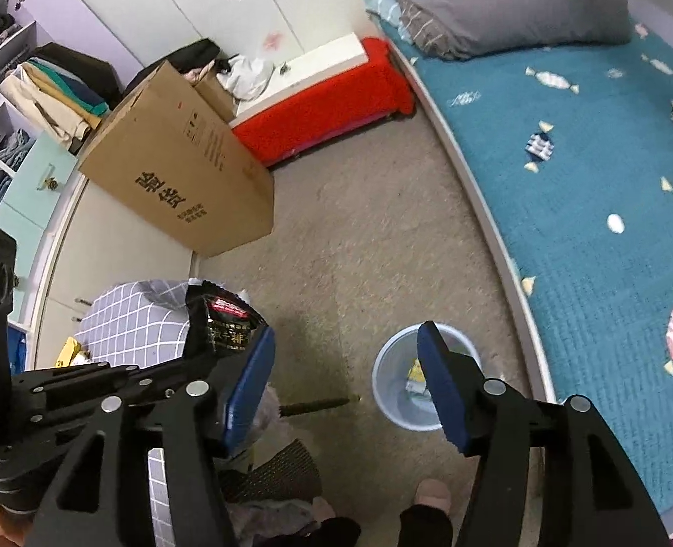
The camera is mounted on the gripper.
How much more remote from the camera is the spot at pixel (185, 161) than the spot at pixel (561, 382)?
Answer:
Roughly 0.568 metres
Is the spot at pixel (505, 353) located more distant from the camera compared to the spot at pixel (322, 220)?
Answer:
No
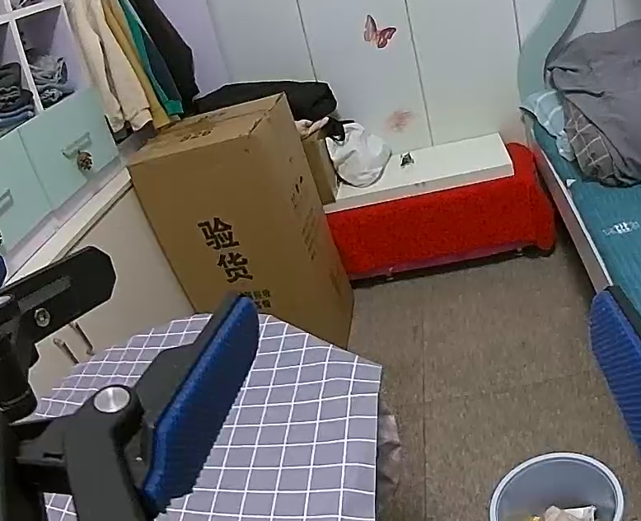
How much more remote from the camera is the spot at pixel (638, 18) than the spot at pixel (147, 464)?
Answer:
Roughly 1.400 metres
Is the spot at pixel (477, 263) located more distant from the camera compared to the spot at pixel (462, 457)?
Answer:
Yes
